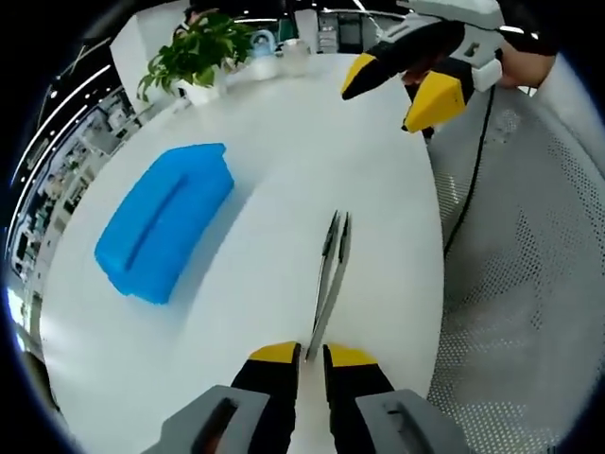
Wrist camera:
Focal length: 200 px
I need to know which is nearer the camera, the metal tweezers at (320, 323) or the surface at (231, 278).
The metal tweezers at (320, 323)
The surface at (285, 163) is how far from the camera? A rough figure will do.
Around 0.22 m
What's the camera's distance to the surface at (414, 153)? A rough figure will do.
Around 0.22 m
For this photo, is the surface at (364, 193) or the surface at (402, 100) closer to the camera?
The surface at (364, 193)
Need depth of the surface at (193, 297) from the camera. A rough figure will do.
Around 0.15 m
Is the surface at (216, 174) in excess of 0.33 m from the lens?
No
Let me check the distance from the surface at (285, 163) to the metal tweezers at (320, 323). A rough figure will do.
Around 0.18 m
